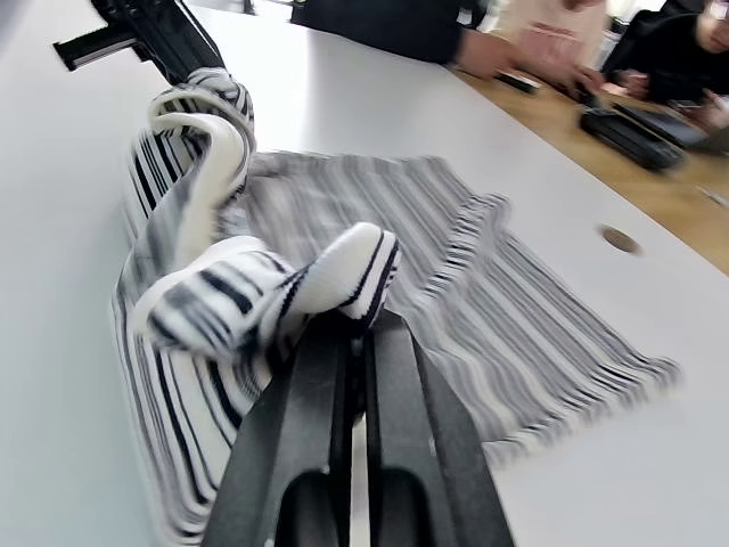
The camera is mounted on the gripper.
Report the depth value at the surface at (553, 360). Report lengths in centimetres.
About 23.8 cm.
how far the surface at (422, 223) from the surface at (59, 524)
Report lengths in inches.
About 11.7 in.
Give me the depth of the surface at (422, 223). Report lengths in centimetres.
About 31.9 cm.
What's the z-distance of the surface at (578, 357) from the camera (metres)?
About 0.246 m.
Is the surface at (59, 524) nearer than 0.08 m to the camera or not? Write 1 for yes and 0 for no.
0
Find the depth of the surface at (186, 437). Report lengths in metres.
About 0.145 m.
